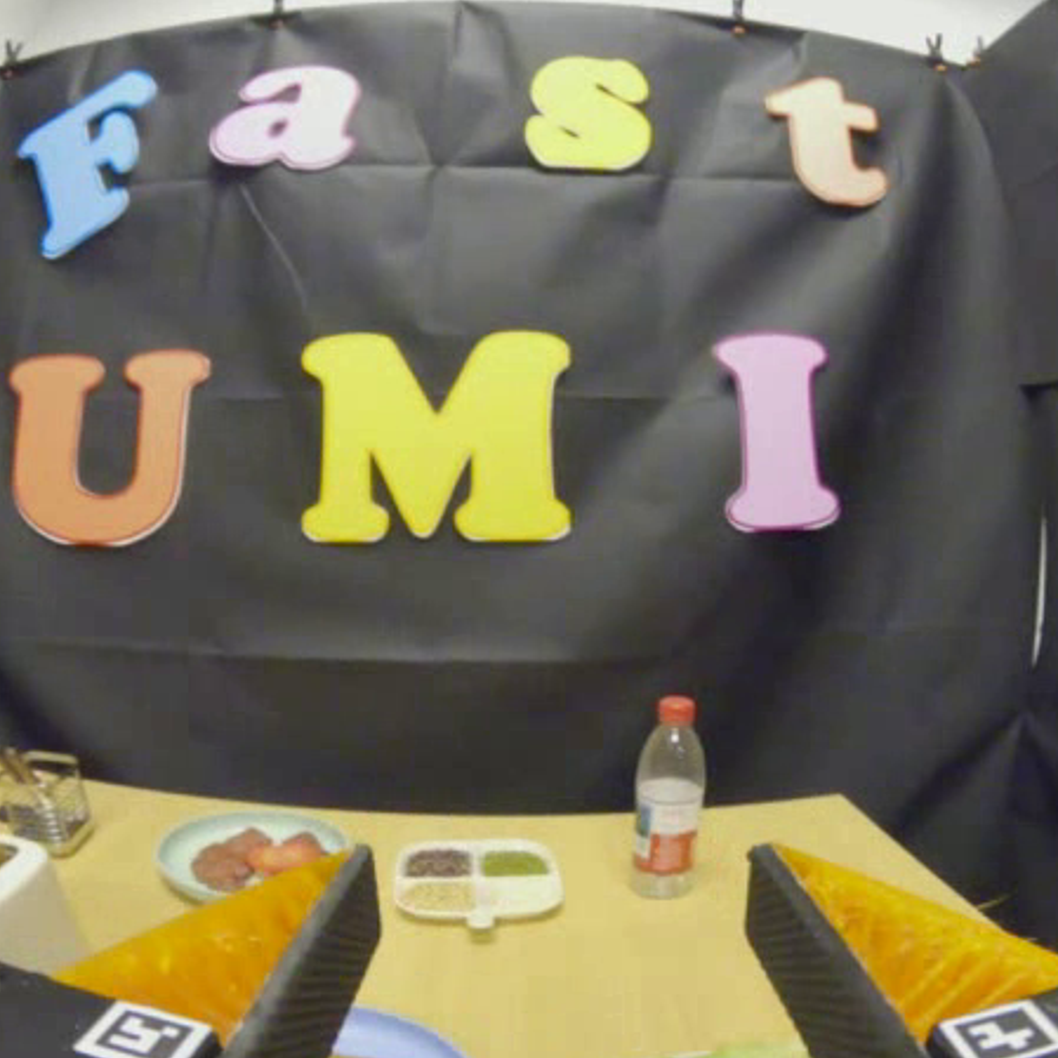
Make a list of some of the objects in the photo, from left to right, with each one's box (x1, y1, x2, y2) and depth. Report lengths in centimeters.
1. orange letter: [9, 351, 210, 547]; 87.2 cm
2. yellow letter: [302, 330, 570, 544]; 99.6 cm
3. white divided sauce dish: [386, 837, 563, 933]; 60.7 cm
4. yellow letter: [525, 57, 653, 172]; 99.6 cm
5. plastic bottle: [632, 695, 707, 898]; 64.0 cm
6. orange letter: [766, 75, 888, 207]; 101.9 cm

